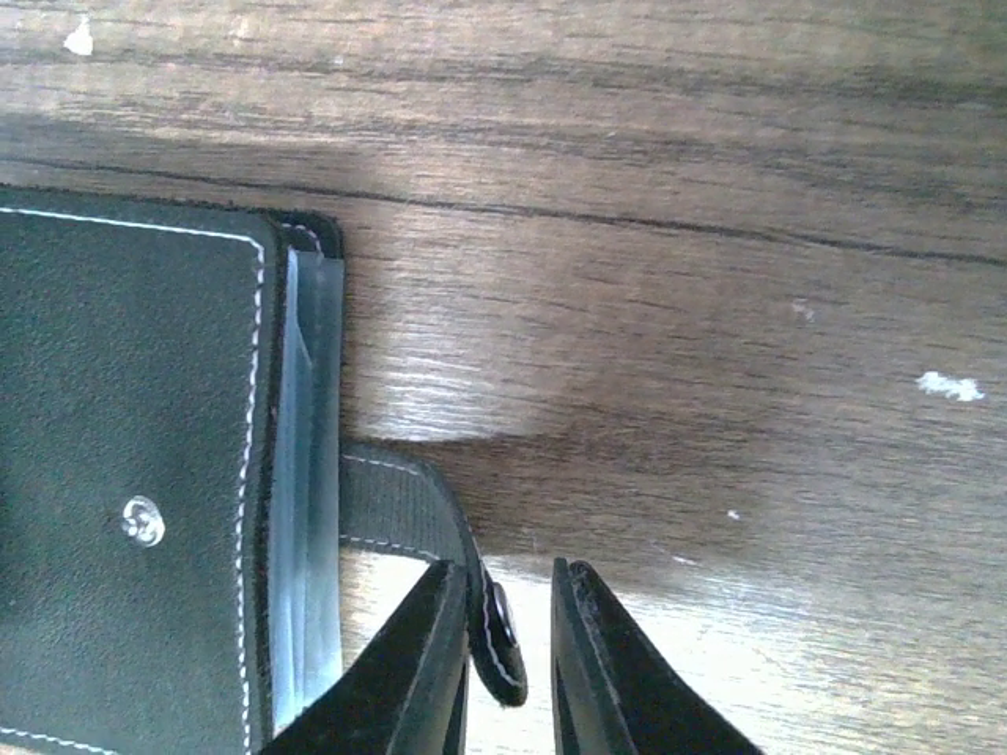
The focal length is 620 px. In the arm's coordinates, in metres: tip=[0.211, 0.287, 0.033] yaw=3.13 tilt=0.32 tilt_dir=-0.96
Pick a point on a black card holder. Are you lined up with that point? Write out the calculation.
Black card holder: pixel (145, 318)
Going straight down, the gripper lands at: (529, 543)
Offset right in the picture ≈ -0.056 m
Offset up in the picture ≈ 0.043 m
Picture right, in the arm's axes = (cos(yaw), sin(yaw)) = (cos(3.13), sin(3.13)) = (-1.000, 0.012)
Picture up, in the arm's axes = (-sin(yaw), cos(yaw)) = (-0.012, -1.000)
Move = offset right × picture right + offset up × picture up = -0.056 × (-1.000, 0.012) + 0.043 × (-0.012, -1.000) = (0.055, -0.044) m
New position = tip + move = (0.211, 0.287) + (0.055, -0.044) = (0.266, 0.243) m
Length of the move = √(0.055² + (-0.044)²) = 0.070 m
Lined up (within 0.02 m)? 0.070 ≥ 0.02, so no
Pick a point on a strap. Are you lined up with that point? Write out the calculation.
Strap: pixel (400, 510)
Going straight down, the gripper lands at: (529, 543)
Offset right in the picture ≈ -0.023 m
Offset up in the picture ≈ 0.007 m
Picture right, in the arm's axes = (cos(yaw), sin(yaw)) = (cos(3.13), sin(3.13)) = (-1.000, 0.012)
Picture up, in the arm's axes = (-sin(yaw), cos(yaw)) = (-0.012, -1.000)
Move = offset right × picture right + offset up × picture up = -0.023 × (-1.000, 0.012) + 0.007 × (-0.012, -1.000) = (0.023, -0.007) m
New position = tip + move = (0.211, 0.287) + (0.023, -0.007) = (0.234, 0.280) m
Length of the move = √(0.023² + (-0.007)²) = 0.024 m
Lined up (within 0.02 m)? 0.024 ≥ 0.02, so no
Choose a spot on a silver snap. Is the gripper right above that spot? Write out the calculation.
Silver snap: pixel (142, 518)
Going straight down, the gripper lands at: (529, 543)
Offset right in the picture ≈ -0.060 m
Offset up in the picture ≈ 0.010 m
Picture right, in the arm's axes = (cos(yaw), sin(yaw)) = (cos(3.13), sin(3.13)) = (-1.000, 0.012)
Picture up, in the arm's axes = (-sin(yaw), cos(yaw)) = (-0.012, -1.000)
Move = offset right × picture right + offset up × picture up = -0.060 × (-1.000, 0.012) + 0.010 × (-0.012, -1.000) = (0.060, -0.011) m
New position = tip + move = (0.211, 0.287) + (0.060, -0.011) = (0.271, 0.276) m
Length of the move = √(0.060² + (-0.011)²) = 0.061 m
Lined up (within 0.02 m)? 0.061 ≥ 0.02, so no
